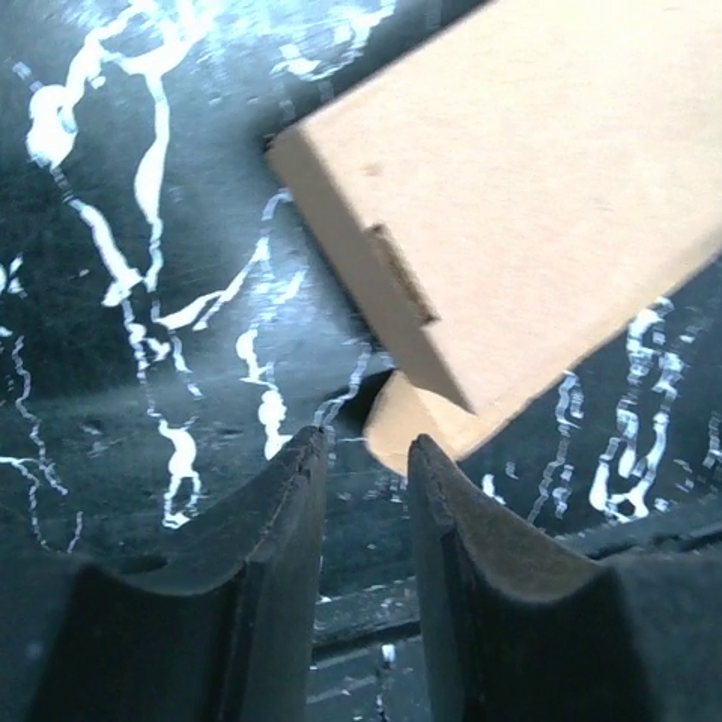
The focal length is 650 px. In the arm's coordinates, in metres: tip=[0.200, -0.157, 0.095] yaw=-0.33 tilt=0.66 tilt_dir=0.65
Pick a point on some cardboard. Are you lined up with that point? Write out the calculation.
Cardboard: at (548, 164)
Where the gripper would land if lowered vertically: (268, 341)
Error right in the picture: about 0.064 m
Error up in the picture: about 0.060 m
Picture right, in the arm's axes = (cos(yaw), sin(yaw)) = (cos(-0.33), sin(-0.33)) = (0.946, -0.324)
Picture up, in the arm's axes = (-sin(yaw), cos(yaw)) = (0.324, 0.946)
Move = error right * picture right + error up * picture up = 0.064 * (0.946, -0.324) + 0.060 * (0.324, 0.946) = (0.080, 0.036) m
Target = tip + move = (0.200, -0.157) + (0.080, 0.036) = (0.280, -0.121) m
Distance to move = sqrt(0.080^2 + 0.036^2) = 0.088 m
Lined up (within 0.02 m)? 0.088 >= 0.02, so no
